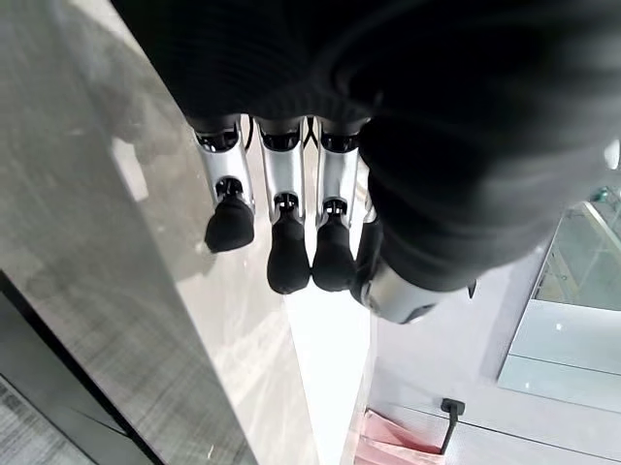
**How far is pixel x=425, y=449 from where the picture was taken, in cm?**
About 99.8 cm from the camera.

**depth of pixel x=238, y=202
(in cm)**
Approximately 12.9 cm.

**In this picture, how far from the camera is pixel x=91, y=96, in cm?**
It's about 9.9 cm away.

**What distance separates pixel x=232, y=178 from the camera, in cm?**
That's 12.3 cm.

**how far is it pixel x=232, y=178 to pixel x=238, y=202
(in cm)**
My estimate is 1.1 cm.

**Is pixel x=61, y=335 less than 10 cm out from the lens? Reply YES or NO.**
NO

